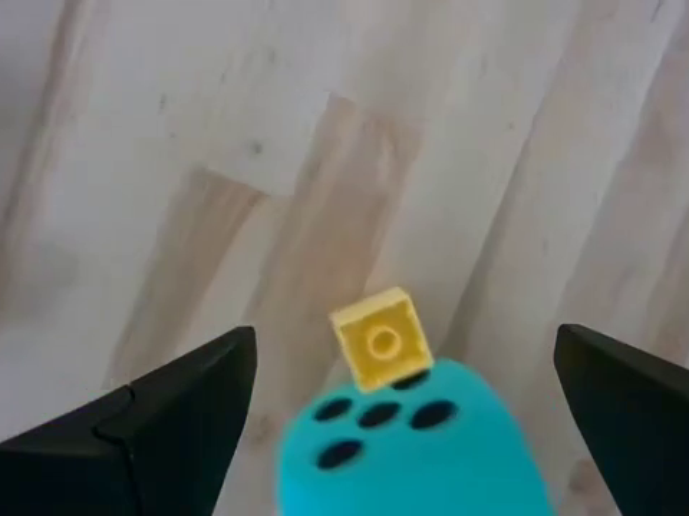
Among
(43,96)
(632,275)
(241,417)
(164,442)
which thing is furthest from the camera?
(632,275)

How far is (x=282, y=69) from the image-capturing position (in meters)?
0.189

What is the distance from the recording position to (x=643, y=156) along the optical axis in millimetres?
209

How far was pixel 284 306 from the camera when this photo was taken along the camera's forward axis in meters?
0.200

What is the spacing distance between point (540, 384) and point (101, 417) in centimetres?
20.2

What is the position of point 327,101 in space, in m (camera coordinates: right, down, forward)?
(-0.007, -0.065, 0.192)

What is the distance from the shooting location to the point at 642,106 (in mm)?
206

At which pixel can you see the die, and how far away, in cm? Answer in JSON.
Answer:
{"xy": [398, 452], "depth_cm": 14.4}

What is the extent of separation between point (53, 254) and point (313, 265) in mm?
103

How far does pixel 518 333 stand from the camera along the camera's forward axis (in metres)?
0.213

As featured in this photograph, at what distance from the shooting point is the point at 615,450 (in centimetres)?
8.3

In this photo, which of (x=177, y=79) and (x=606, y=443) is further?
(x=177, y=79)

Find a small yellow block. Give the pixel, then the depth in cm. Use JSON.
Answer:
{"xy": [381, 340], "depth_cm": 18.4}

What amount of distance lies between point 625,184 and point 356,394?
0.156m

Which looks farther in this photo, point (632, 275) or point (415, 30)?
point (632, 275)

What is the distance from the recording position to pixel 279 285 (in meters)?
0.199

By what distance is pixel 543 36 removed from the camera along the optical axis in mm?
198

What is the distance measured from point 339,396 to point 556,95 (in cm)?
16.3

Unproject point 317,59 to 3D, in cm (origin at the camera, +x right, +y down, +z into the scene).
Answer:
(-1.1, -8.1, 19.0)
